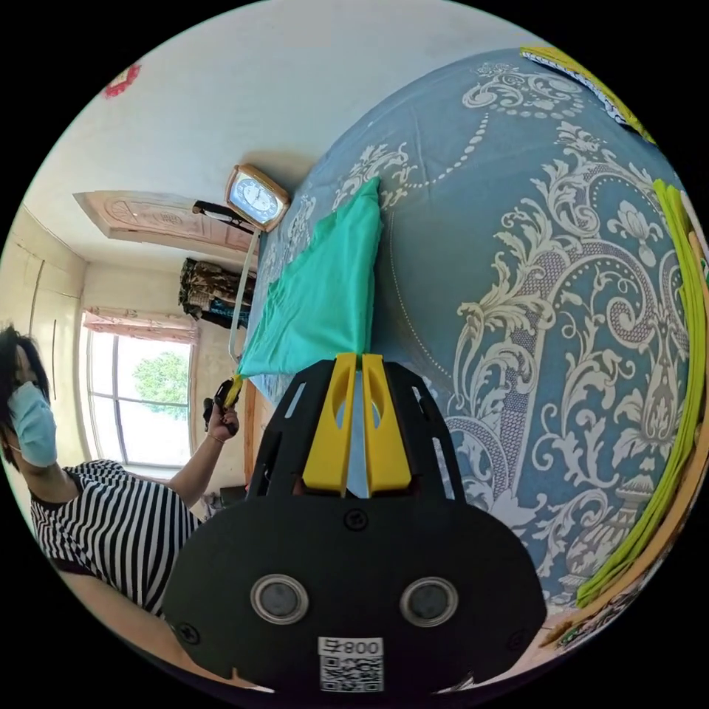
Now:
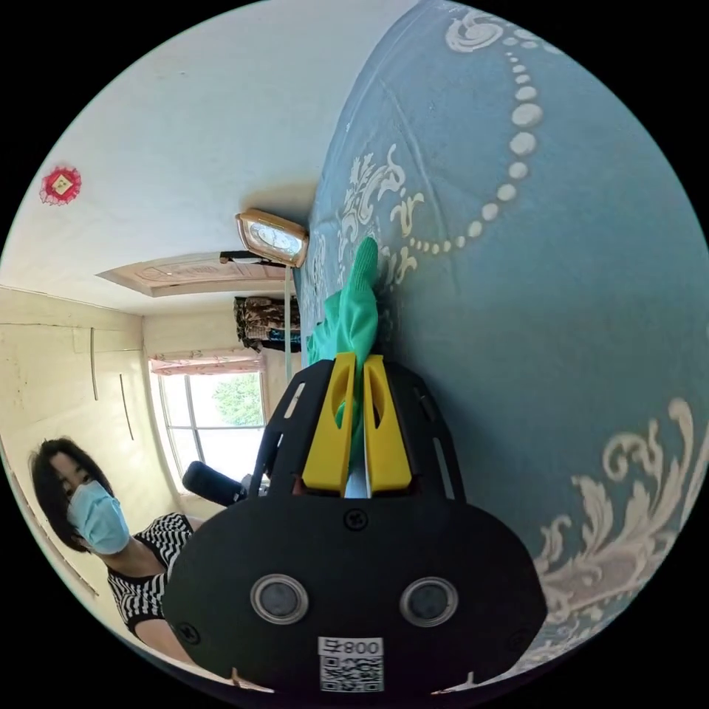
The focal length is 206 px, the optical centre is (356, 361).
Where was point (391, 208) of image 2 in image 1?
[394, 172]
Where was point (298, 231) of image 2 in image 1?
[283, 195]
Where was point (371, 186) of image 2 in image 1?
[380, 162]
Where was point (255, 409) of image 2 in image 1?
[180, 384]
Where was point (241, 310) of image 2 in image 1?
[189, 273]
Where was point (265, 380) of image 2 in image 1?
[196, 354]
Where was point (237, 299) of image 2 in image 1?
[188, 260]
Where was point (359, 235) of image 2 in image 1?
[360, 188]
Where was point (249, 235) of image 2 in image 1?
[234, 189]
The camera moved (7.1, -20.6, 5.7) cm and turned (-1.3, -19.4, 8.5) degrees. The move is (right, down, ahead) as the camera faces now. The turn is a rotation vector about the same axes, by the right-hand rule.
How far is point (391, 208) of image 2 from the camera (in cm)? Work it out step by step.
Same point in image 1: (394, 172)
Lens distortion: too large to triangulate
Estimated depth ≈ 19.8 cm
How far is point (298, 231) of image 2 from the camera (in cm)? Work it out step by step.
Same point in image 1: (283, 195)
Lens distortion: too large to triangulate
Estimated depth ≈ 83.8 cm
